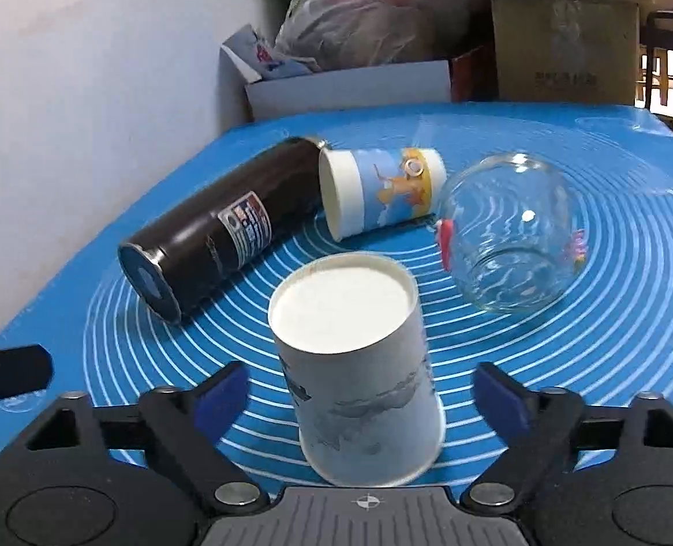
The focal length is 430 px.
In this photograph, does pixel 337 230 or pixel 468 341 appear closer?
pixel 468 341

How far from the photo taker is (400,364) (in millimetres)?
134

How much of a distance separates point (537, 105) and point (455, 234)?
1.500 feet

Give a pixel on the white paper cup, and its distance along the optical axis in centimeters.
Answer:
(358, 366), 12.8 centimeters

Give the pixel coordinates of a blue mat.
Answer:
[658,268]

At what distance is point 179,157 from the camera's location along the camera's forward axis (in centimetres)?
59.8

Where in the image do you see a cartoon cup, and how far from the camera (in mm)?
(381, 194), 293 mm

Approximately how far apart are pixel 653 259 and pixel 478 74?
528 millimetres

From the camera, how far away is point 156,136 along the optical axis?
0.553 m

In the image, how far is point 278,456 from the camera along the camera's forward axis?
184mm

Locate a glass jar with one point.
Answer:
[508, 234]

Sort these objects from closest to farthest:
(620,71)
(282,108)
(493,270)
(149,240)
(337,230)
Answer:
(493,270) < (149,240) < (337,230) < (620,71) < (282,108)

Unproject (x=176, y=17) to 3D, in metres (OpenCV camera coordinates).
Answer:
(-0.256, -0.391, 0.549)

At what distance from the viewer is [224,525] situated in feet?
0.166

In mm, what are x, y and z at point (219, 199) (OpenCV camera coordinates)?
(-81, -50, 287)

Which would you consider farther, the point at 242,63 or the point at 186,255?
the point at 242,63

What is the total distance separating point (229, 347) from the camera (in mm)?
252

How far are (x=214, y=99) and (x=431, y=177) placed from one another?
0.509 meters

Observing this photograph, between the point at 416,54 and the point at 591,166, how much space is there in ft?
1.216

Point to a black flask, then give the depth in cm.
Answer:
[220,228], 27.6 cm

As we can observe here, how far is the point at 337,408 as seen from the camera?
0.451ft

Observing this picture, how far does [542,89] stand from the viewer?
585 millimetres
